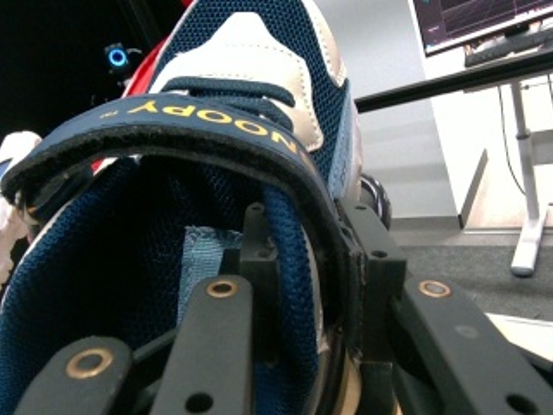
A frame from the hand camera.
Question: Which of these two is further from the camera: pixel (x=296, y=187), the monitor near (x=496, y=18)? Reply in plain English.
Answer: Between the monitor near (x=496, y=18) and pixel (x=296, y=187), the one that lies farther from the camera is the monitor near (x=496, y=18).

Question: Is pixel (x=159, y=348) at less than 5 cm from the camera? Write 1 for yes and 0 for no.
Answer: 0

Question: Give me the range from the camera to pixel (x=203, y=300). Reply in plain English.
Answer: The camera is separated from pixel (x=203, y=300) by 6.8 cm.

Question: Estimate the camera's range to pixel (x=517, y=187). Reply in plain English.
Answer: Seen from the camera, pixel (x=517, y=187) lies at a depth of 181.3 cm.

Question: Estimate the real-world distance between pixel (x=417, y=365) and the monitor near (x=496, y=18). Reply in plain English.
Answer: The estimated distance from the monitor near (x=496, y=18) to pixel (x=417, y=365) is 158.8 cm.

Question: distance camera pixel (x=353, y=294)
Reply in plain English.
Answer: Seen from the camera, pixel (x=353, y=294) lies at a depth of 8.0 cm.

